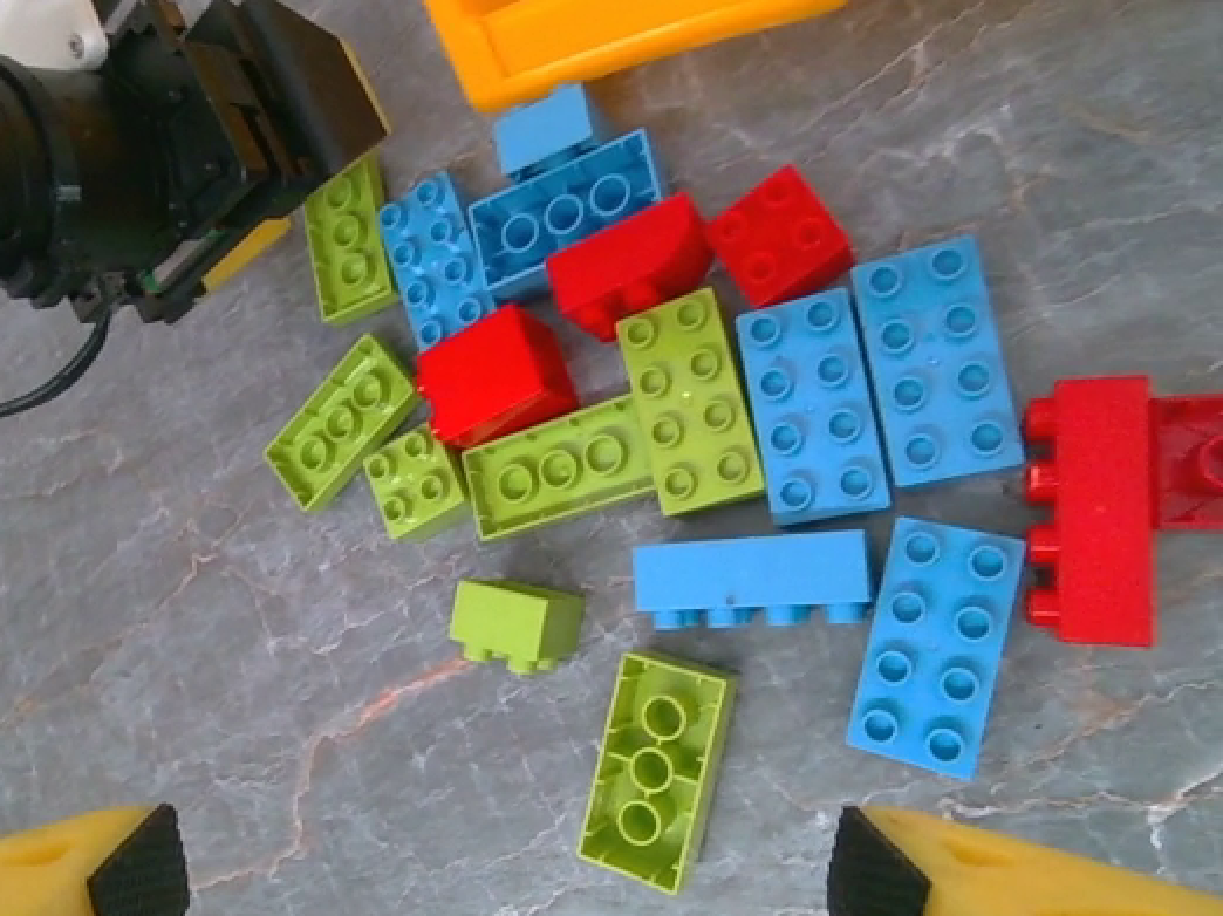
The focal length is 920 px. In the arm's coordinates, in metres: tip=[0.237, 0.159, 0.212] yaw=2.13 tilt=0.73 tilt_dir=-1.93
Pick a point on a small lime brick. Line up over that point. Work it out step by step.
Small lime brick: pixel (516, 624)
Where the gripper would land: (827, 685)
Gap right in the picture ≈ -0.085 m
Gap up in the picture ≈ 0.018 m
Picture right, in the arm's axes = (cos(yaw), sin(yaw)) = (cos(2.13), sin(2.13)) = (-0.531, 0.848)
Picture up, in the arm's axes = (-sin(yaw), cos(yaw)) = (-0.848, -0.531)
Move = gap right * picture right + gap up * picture up = -0.085 * (-0.531, 0.848) + 0.018 * (-0.848, -0.531) = (0.030, -0.082) m
New position = tip + move = (0.237, 0.159) + (0.030, -0.082) = (0.267, 0.077) m
Length of the move = sqrt(0.030^2 + (-0.082)^2) = 0.087 m
Lined up already (within 0.02 m)? 0.087 >= 0.02, so no
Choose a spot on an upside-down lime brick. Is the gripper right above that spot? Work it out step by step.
Upside-down lime brick: pixel (657, 769)
Where the gripper would land: (827, 685)
Gap right in the picture ≈ -0.046 m
Gap up in the picture ≈ -0.025 m
Picture right, in the arm's axes = (cos(yaw), sin(yaw)) = (cos(2.13), sin(2.13)) = (-0.531, 0.848)
Picture up, in the arm's axes = (-sin(yaw), cos(yaw)) = (-0.848, -0.531)
Move = gap right * picture right + gap up * picture up = -0.046 * (-0.531, 0.848) + (-0.025) * (-0.848, -0.531) = (0.046, -0.026) m
New position = tip + move = (0.237, 0.159) + (0.046, -0.026) = (0.283, 0.133) m
Length of the move = sqrt(0.046^2 + (-0.026)^2) = 0.053 m
Lined up (within 0.02 m)? 0.053 >= 0.02, so no
